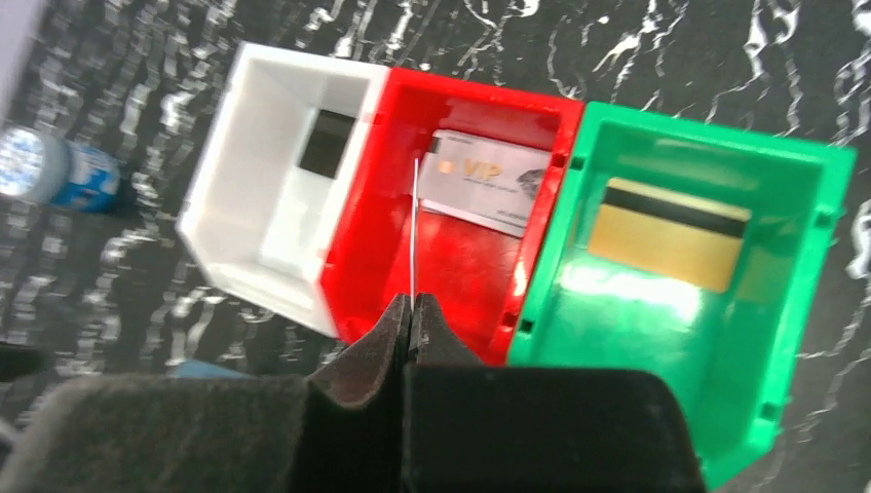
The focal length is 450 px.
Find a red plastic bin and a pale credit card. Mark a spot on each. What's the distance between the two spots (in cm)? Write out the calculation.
Red plastic bin: pixel (476, 262), depth ≈ 31.9 cm
Pale credit card: pixel (482, 174), depth ≈ 31.5 cm
Difference across the image ≈ 6.3 cm
Depth difference = 31.9 − 31.5 = 0.4 cm
Distance = √(difference across the image² + depth difference²) = √(6.3² + 0.4²) = 6.3 cm
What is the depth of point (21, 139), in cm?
38.6
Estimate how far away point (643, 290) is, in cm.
28.5
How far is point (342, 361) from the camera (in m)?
0.09
